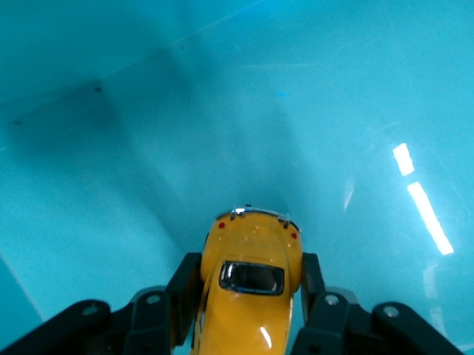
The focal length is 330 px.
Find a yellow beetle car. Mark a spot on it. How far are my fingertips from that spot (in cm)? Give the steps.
Where the fingertips would meet: at (253, 271), depth ≈ 16.4 cm
Yellow beetle car: at (249, 288), depth ≈ 13.0 cm
Forward = object depth - fingertip depth = 13.0 - 16.4 = -3.4 cm
Right of the fingertips ≈ 0.1 cm
Down from the fingertips ≈ -0.6 cm
Total distance = √(forward² + right² + down²) = √((-3.4)² + 0.1² + (-0.6)²) = 3.5 cm
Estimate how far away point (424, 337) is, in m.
0.095
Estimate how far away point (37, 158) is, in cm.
17.6
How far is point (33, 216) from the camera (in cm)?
18.3
